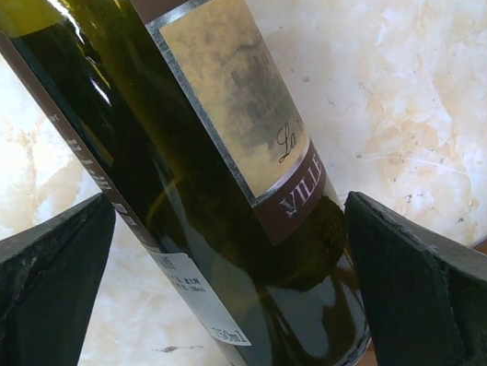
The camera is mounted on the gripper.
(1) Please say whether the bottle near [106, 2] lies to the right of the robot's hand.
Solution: no
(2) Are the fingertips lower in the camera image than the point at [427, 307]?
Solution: no
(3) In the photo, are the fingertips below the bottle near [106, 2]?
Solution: yes
